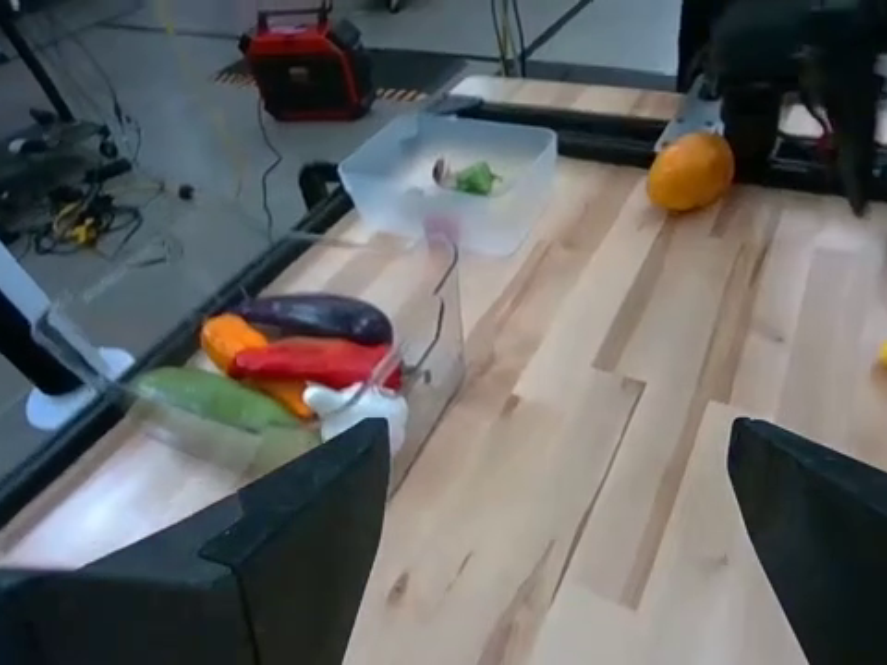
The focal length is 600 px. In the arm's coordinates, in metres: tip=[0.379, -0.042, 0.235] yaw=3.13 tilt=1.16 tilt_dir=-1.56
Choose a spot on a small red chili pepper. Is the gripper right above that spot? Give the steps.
Small red chili pepper: at (337, 362)
Spot straight below the gripper: below the image
Gap right in the image ≈ -0.142 m
Gap up in the image ≈ 0.222 m
Image right, in the arm's axes = (cos(yaw), sin(yaw)) = (cos(3.13), sin(3.13)) = (-1.000, 0.012)
Image up, in the arm's axes = (-sin(yaw), cos(yaw)) = (-0.012, -1.000)
Move = gap right * image right + gap up * image up = -0.142 * (-1.000, 0.012) + 0.222 * (-0.012, -1.000) = (0.139, -0.224) m
New position = tip + move = (0.379, -0.042) + (0.139, -0.224) = (0.518, -0.266) m
Length of the move = sqrt(0.139^2 + (-0.224)^2) = 0.264 m
Lined up (within 0.02 m)? 0.264 >= 0.02, so no
